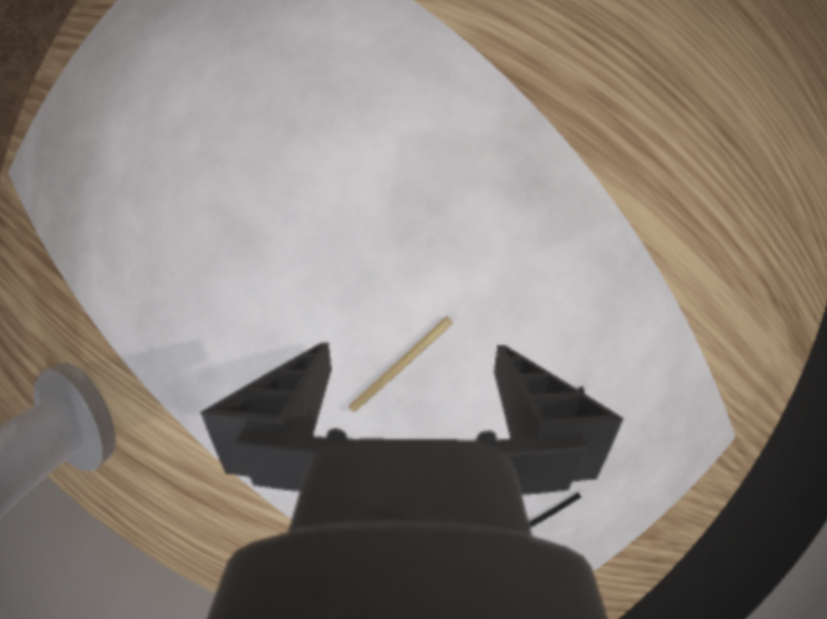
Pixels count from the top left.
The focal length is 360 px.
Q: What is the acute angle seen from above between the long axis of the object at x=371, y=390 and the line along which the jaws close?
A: 44 deg
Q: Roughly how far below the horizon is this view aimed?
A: 79 deg
